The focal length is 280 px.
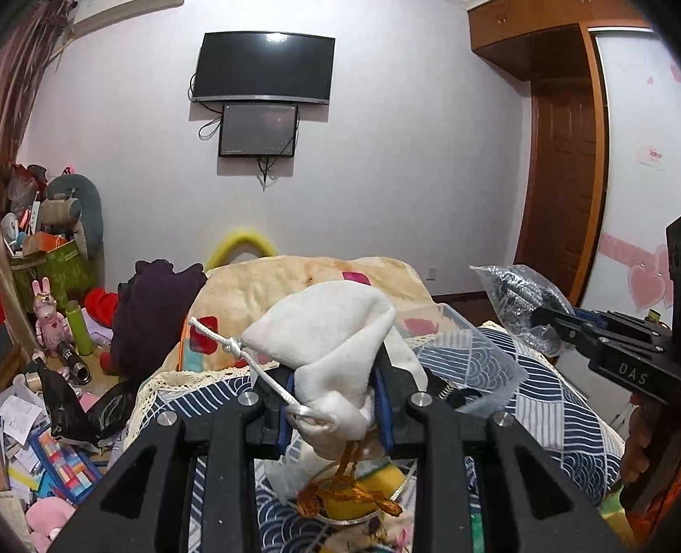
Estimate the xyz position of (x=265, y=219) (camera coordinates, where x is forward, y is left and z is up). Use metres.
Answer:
(1.465, 0.418, 0.317)

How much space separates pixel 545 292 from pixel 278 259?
754 mm

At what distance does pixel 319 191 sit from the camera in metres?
1.496

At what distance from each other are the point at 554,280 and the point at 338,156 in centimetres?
183.4

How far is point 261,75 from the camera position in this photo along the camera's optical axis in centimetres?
109.1

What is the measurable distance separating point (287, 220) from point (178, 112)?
0.898 metres

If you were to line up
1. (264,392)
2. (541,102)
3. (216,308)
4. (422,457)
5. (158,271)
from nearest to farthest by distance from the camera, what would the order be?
(422,457) < (264,392) < (216,308) < (158,271) < (541,102)

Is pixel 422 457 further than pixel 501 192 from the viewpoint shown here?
No

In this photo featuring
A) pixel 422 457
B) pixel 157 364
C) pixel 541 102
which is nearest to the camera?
pixel 422 457

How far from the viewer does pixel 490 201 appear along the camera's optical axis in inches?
74.61

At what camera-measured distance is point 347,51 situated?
1208 millimetres

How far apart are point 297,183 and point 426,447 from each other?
151.3cm

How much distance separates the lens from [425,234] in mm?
1817

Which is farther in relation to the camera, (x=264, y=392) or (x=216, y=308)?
(x=216, y=308)

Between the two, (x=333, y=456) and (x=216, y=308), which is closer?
(x=333, y=456)

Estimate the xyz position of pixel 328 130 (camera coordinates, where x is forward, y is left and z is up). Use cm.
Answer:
(137.8, 6.2, 81.2)

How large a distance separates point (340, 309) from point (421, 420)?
0.053 metres

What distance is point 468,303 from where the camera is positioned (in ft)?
6.986

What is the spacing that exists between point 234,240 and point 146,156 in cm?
72.5

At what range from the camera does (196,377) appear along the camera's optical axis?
0.307m

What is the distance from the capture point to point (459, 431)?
6.2cm

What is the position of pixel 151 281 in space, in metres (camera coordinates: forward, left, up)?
(0.630, 0.523, -0.012)

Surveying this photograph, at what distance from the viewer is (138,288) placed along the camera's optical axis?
58.8cm
